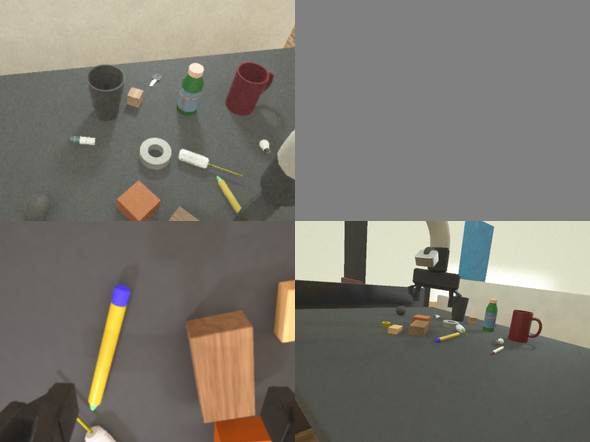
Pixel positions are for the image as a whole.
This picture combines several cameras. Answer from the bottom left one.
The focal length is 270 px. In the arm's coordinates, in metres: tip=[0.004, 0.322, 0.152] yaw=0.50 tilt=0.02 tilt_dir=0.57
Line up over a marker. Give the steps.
Marker: pixel (109, 343)
Going straight down, the gripper lands at: (160, 310)
Error right in the image ~ -0.045 m
Error up in the image ~ -0.026 m
Image right, in the arm's axes = (cos(yaw), sin(yaw)) = (cos(0.50), sin(0.50)) = (0.878, 0.479)
Image up, in the arm's axes = (-sin(yaw), cos(yaw)) = (-0.479, 0.878)
Move = error right * image right + error up * image up = -0.045 * (0.878, 0.479) + (-0.026) * (-0.479, 0.878) = (-0.027, -0.044) m
New position = tip + move = (0.004, 0.322) + (-0.027, -0.044) = (-0.023, 0.278) m
Length of the move = sqrt((-0.027)**2 + (-0.044)**2) = 0.052 m
Lined up to begin with (within 0.02 m)? 0.052 >= 0.02, so no
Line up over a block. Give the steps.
Block: pixel (223, 365)
Going straight down, the gripper lands at: (160, 310)
Error right in the image ~ 0.052 m
Error up in the image ~ -0.035 m
Image right, in the arm's axes = (cos(yaw), sin(yaw)) = (cos(0.50), sin(0.50)) = (0.878, 0.479)
Image up, in the arm's axes = (-sin(yaw), cos(yaw)) = (-0.479, 0.878)
Move = error right * image right + error up * image up = 0.052 * (0.878, 0.479) + (-0.035) * (-0.479, 0.878) = (0.062, -0.006) m
New position = tip + move = (0.004, 0.322) + (0.062, -0.006) = (0.066, 0.316) m
Length of the move = sqrt(0.062**2 + (-0.006)**2) = 0.062 m
Lined up to begin with (within 0.02 m)? 0.062 >= 0.02, so no
